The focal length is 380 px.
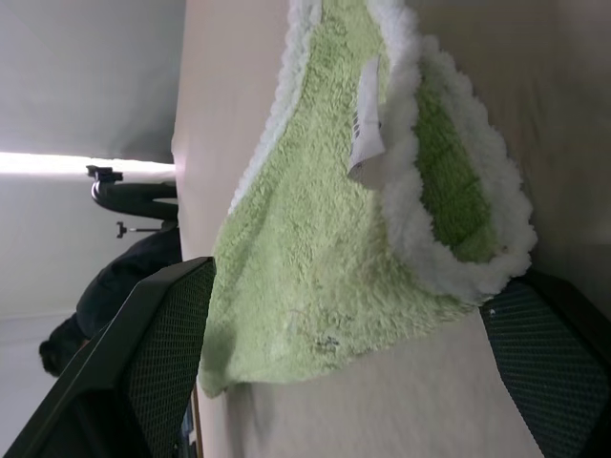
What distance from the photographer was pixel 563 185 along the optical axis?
8.1 centimetres

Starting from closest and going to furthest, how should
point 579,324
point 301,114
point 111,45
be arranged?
point 579,324 → point 301,114 → point 111,45

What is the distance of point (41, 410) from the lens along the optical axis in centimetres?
5.4

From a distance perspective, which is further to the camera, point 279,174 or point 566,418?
point 279,174

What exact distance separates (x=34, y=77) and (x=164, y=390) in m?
1.110

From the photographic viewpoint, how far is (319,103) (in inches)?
5.52

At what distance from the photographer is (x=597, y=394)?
6.1 cm

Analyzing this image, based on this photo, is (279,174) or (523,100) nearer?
(523,100)

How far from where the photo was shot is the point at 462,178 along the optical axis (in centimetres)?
8.3

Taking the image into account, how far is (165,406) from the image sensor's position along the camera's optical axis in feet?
0.221

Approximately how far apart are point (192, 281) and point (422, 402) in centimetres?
8.4

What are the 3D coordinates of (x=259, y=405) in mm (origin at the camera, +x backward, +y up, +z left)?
(-283, -133, 31)

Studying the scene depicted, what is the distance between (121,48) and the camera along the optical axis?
85.8cm

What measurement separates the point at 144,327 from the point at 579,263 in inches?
3.46

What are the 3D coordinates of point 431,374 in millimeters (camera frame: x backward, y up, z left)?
(-114, -44, -40)

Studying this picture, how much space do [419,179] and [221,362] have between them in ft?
0.907

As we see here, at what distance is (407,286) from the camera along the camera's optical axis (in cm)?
8.3
